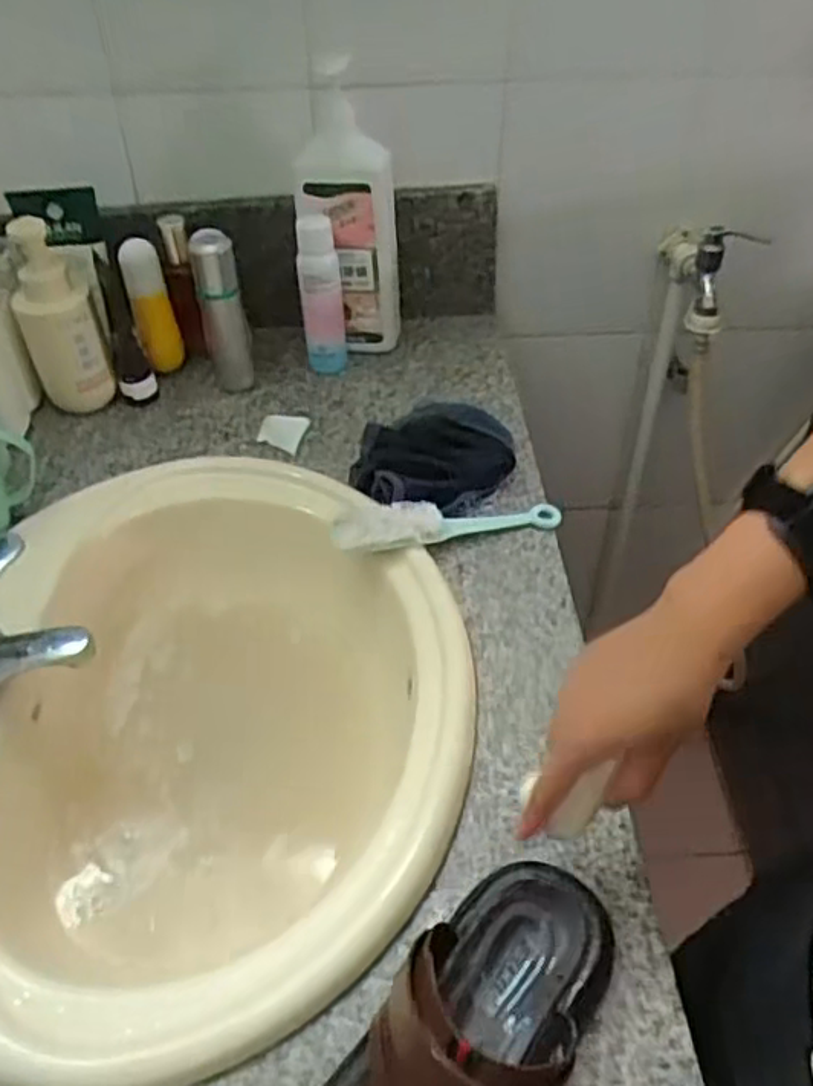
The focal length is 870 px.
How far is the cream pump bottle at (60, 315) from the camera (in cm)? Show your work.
Edges: (27, 216), (83, 414)
Real size across the line of sight ≈ 21.0 cm
Size in pixels = √((83 - 27)² + (414 - 216)²) = 206 px
Depth = focal length · real size / size in pixels = 870 · 21.0 / 206 = 88.7 cm
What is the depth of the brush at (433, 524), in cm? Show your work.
Edges: (331, 535), (556, 507)
Real size across the line of sight ≈ 20.1 cm
Size in pixels = √((556 - 331)² + (535 - 507)²) = 227 px
Depth = focal length · real size / size in pixels = 870 · 20.1 / 227 = 77.0 cm
